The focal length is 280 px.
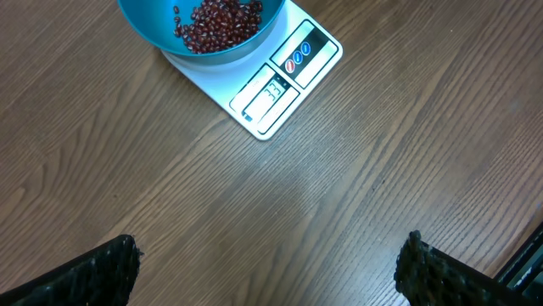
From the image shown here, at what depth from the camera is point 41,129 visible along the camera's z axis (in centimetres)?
34.7

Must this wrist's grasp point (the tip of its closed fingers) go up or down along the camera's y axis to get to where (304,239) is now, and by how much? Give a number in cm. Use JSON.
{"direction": "down", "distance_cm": 6.7}

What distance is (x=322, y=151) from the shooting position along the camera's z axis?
1.097 feet

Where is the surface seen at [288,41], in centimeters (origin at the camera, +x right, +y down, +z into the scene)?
(1.8, -13.3, 32.6)

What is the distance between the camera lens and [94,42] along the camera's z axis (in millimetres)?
357

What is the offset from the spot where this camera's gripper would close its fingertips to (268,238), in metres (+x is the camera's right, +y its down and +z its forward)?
(-0.004, 0.066, 0.231)

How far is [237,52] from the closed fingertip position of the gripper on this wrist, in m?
0.224

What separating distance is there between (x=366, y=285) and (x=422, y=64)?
0.277 metres

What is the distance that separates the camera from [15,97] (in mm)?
353

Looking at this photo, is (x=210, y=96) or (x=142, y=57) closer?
(x=210, y=96)

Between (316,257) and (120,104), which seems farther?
(120,104)

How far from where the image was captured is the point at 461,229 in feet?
1.055

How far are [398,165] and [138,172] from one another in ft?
1.037

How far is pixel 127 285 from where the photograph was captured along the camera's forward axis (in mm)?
89

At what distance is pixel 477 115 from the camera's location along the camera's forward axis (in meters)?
0.334

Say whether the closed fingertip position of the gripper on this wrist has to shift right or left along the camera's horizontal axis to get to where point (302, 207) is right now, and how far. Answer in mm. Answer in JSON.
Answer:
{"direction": "right", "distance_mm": 36}

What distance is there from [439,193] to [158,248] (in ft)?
1.124

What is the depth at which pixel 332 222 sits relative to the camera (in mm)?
326

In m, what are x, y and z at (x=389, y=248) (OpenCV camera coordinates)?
(0.136, 0.111, 0.321)

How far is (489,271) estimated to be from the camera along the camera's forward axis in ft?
1.038

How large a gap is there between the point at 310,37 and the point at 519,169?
29.5 cm

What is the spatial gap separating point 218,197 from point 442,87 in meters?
0.307

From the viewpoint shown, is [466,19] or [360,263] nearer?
[360,263]

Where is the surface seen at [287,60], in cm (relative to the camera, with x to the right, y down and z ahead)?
(1.7, -11.0, 32.6)

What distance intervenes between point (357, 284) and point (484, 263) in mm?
150
